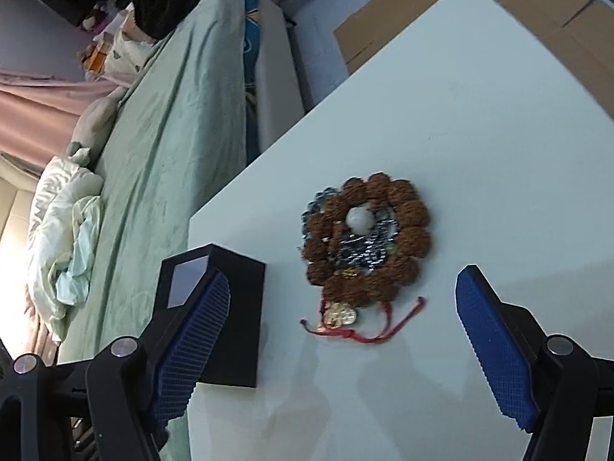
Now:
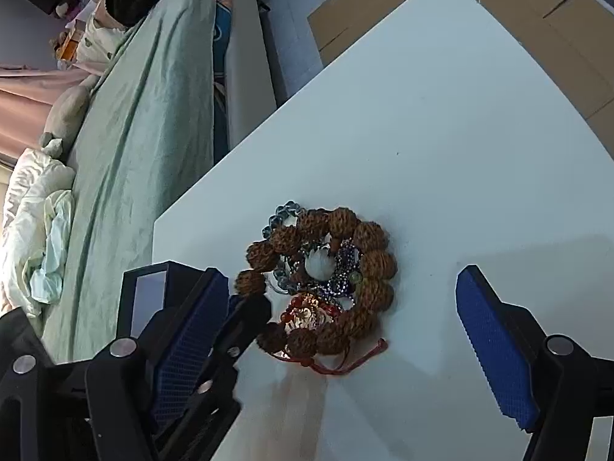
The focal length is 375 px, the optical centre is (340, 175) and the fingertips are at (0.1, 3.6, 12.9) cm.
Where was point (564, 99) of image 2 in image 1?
[589, 96]
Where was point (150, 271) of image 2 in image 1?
[190, 257]
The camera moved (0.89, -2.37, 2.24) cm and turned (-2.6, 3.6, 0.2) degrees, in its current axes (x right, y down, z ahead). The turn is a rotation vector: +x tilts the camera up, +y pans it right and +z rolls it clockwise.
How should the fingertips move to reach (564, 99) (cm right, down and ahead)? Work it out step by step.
Match in image 1: (589, 96)
Lens distortion: too large to triangulate
Depth ≈ 17.5 cm
Right of the camera ≈ 12.2 cm
Down from the camera ≈ -4.1 cm
From the fingertips = (right, down, depth) - fingertips = (12.2, -4.1, 17.5) - (0.1, 3.6, 12.9) = (12.1, -7.7, 4.6) cm
Between the fingers? no
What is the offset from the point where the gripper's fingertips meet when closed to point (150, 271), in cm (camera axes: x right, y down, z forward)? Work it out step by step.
Match in image 1: (190, 257)
Lens distortion: too large to triangulate
Depth ≈ 30.4 cm
Right of the camera ≈ -17.4 cm
Down from the camera ≈ 8.8 cm
From the fingertips = (right, down, depth) - fingertips = (-17.4, 8.8, 30.4) - (0.1, 3.6, 12.9) = (-17.5, 5.2, 17.5) cm
Between the fingers? no
